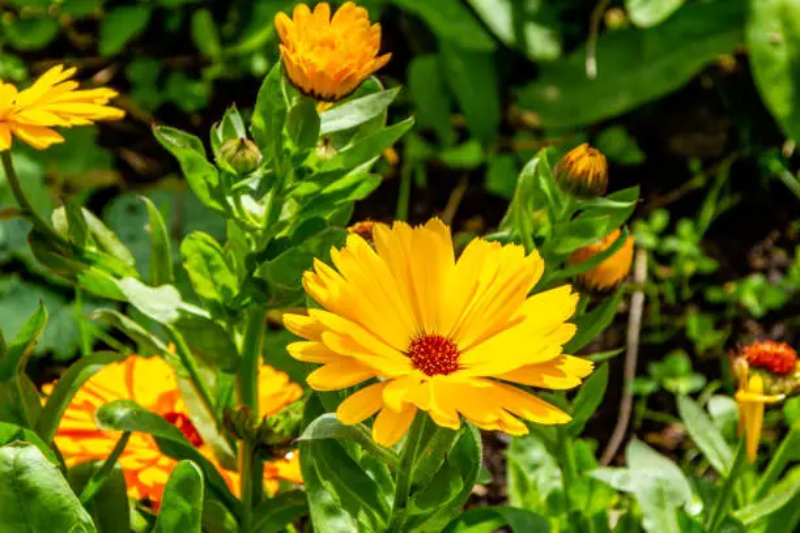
- the yellow flower at pixel [435, 332] physical width: 6 centimetres
- greater camera distance (the orange calendula bud at pixel [607, 265], the yellow flower at pixel [435, 332]): the orange calendula bud
- direct distance the blurred orange flower at pixel [166, 405]–the yellow flower at pixel [435, 332]: 12 centimetres
